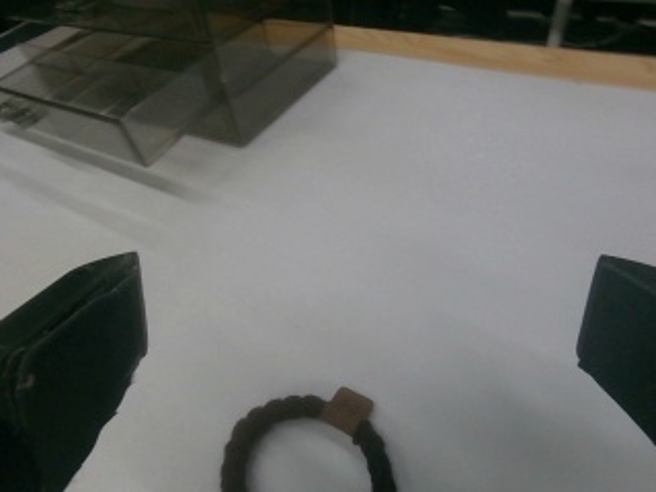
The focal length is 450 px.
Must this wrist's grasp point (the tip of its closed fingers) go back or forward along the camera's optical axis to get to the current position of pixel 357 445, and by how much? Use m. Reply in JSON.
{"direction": "forward", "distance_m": 0.047}

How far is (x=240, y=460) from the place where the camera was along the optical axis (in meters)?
0.16

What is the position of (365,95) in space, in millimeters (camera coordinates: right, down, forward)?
(28, -114, 337)

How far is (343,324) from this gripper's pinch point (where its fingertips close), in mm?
88

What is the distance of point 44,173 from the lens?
1.028 ft

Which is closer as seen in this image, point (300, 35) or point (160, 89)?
point (160, 89)

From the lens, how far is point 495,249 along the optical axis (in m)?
0.22

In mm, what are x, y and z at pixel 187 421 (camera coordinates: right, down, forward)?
(-55, 69, 172)

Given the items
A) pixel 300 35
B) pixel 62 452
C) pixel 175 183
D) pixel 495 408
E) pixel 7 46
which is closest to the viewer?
pixel 62 452

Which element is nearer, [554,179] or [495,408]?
[495,408]

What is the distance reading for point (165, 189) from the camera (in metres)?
0.28

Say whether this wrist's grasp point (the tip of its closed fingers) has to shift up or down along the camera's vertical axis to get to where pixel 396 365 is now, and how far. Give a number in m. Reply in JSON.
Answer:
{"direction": "down", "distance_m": 0.042}

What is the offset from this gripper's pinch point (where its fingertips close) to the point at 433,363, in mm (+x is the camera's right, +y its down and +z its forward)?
(36, 40, 66)

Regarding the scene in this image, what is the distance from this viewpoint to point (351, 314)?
199 millimetres

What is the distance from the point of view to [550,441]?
153 mm

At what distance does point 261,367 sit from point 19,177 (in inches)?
10.05

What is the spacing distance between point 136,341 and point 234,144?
24.2cm

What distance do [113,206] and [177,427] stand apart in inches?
6.37

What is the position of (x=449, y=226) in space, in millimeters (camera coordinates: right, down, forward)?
(62, -10, 231)

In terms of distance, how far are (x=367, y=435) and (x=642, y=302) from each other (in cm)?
10.9

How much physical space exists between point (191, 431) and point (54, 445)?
4.73 inches

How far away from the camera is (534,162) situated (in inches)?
10.16

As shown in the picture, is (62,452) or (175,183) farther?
(175,183)

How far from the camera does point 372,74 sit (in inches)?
14.13

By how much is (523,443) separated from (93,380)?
0.466 ft

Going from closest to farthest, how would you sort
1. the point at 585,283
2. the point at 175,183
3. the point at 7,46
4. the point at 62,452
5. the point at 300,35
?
the point at 62,452
the point at 585,283
the point at 175,183
the point at 300,35
the point at 7,46

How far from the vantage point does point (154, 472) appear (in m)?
0.16
